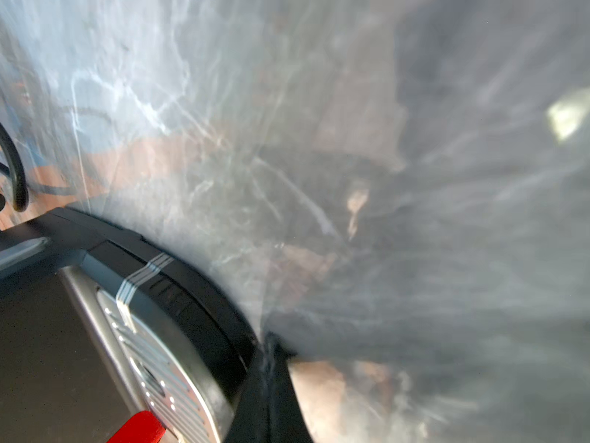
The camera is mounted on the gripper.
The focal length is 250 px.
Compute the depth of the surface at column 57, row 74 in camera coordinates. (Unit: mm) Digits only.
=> 97
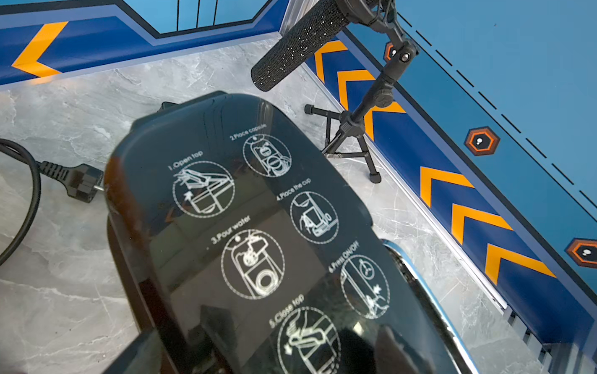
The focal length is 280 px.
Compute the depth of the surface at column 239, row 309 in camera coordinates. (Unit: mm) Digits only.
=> 91
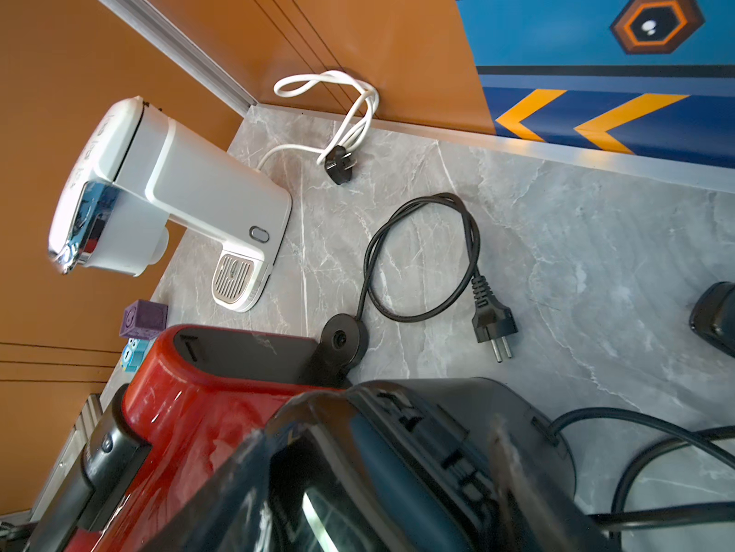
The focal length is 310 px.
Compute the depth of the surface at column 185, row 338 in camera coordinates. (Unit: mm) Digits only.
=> 258
